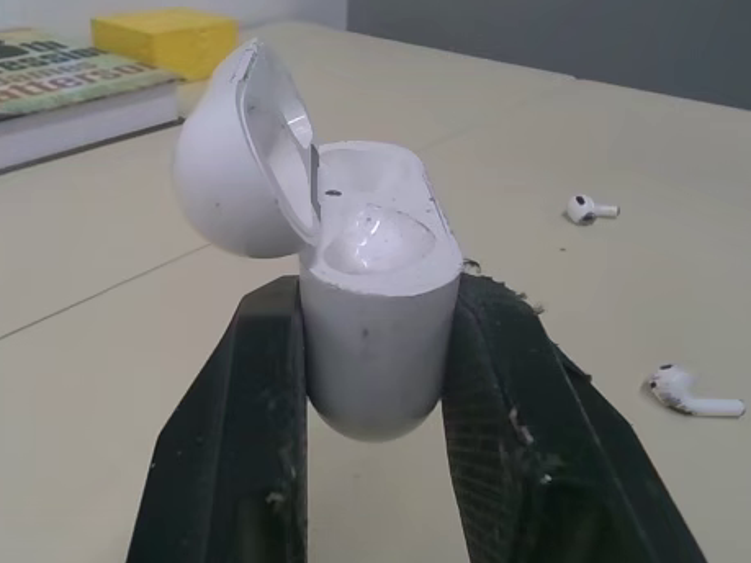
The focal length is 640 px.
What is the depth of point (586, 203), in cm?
34.6
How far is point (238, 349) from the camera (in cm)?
7.2
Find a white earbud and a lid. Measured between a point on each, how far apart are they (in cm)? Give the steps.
White earbud: at (671, 382), depth ≈ 22.9 cm
Lid: at (246, 153), depth ≈ 7.5 cm
Gap in the image plane ≈ 14.8 cm
Depth gap = 22.9 - 7.5 = 15.4 cm
Distance = √(gap in the image plane² + depth gap²) = √(14.8² + 15.4²) = 21.4 cm
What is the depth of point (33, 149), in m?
0.42
